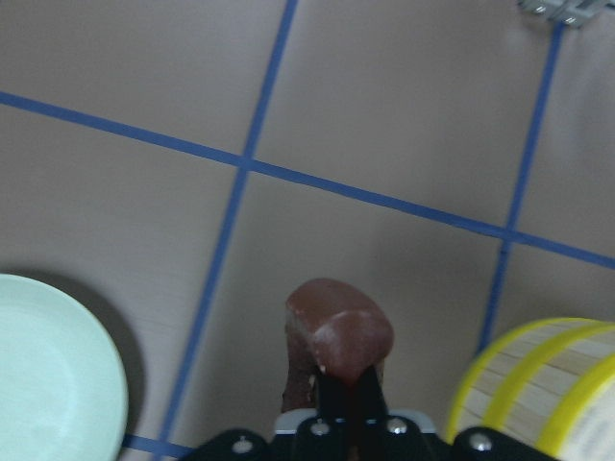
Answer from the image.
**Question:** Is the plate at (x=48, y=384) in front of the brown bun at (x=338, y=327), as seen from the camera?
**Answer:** no

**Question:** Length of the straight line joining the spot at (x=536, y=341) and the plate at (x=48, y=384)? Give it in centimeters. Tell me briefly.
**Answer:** That's roughly 38.1 centimeters.

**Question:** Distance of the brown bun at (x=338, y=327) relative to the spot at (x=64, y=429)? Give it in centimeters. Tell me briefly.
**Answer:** My estimate is 31.0 centimeters.

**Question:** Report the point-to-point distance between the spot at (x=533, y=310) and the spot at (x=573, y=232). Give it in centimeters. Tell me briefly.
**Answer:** It comes to 8.2 centimeters.

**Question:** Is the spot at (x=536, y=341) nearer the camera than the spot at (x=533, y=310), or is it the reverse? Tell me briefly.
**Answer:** The spot at (x=536, y=341) sits closer.

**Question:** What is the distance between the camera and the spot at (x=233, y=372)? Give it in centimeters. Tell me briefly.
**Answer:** That's 36.5 centimeters.

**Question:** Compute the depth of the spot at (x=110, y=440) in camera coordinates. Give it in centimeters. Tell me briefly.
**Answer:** Roughly 34.6 centimeters from the viewpoint.

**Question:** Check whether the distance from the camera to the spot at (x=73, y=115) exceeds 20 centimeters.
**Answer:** yes

